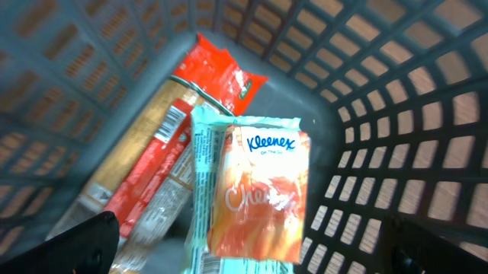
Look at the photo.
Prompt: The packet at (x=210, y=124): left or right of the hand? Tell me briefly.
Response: Measured against the claw, the packet at (x=210, y=124) lies left.

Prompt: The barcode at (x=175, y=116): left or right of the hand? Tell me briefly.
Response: Measured against the claw, the barcode at (x=175, y=116) lies left.

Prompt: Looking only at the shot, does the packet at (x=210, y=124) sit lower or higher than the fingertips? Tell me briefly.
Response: The packet at (x=210, y=124) is higher in the shot.

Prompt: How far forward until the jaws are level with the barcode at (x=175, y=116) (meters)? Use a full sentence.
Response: Along where the gripper points, the separation between its tips and the barcode at (x=175, y=116) is 0.141 m.

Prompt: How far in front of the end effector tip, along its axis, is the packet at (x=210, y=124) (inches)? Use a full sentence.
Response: Projected onto the approach axis, the distance from the fingertips to the packet at (x=210, y=124) comes to 3.2 in.

